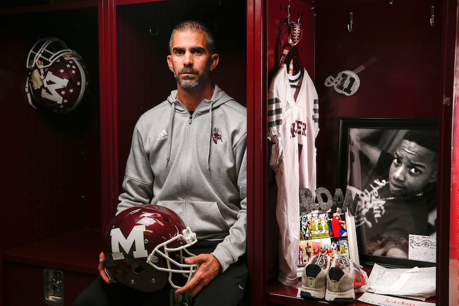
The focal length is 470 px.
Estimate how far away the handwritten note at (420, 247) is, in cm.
210.4
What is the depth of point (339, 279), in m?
1.77
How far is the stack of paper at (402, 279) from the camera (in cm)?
195.6
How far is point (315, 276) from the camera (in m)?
1.80
